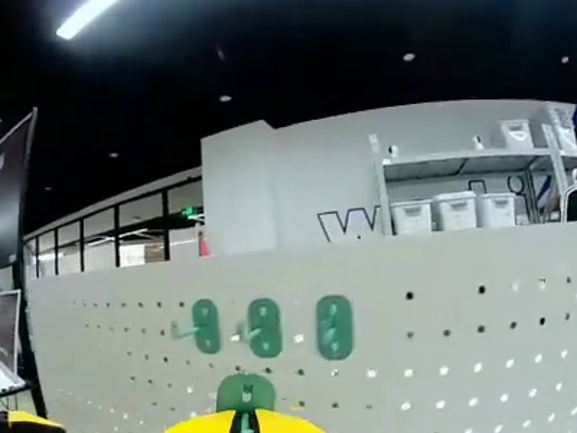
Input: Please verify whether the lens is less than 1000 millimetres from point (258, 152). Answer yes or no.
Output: No
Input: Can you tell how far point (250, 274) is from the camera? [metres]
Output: 0.222 metres
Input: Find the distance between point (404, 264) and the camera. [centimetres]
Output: 18.8 centimetres
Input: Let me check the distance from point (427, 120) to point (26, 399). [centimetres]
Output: 464.6 centimetres
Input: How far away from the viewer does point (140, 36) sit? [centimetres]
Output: 171.7 centimetres
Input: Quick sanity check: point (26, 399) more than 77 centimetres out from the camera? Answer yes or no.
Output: Yes
